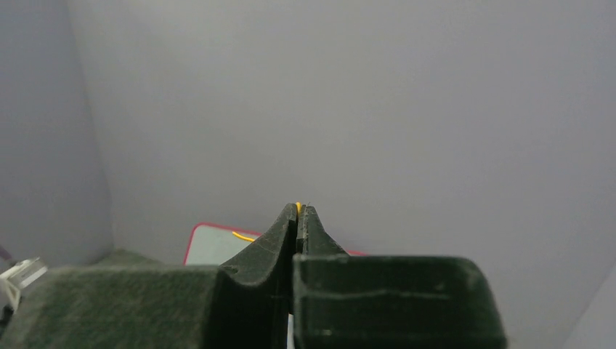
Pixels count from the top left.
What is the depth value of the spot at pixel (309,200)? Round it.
71 centimeters
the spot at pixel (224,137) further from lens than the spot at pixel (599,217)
yes
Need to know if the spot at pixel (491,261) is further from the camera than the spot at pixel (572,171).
yes
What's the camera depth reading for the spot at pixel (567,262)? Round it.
56 centimeters
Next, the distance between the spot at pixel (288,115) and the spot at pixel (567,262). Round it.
59 centimeters
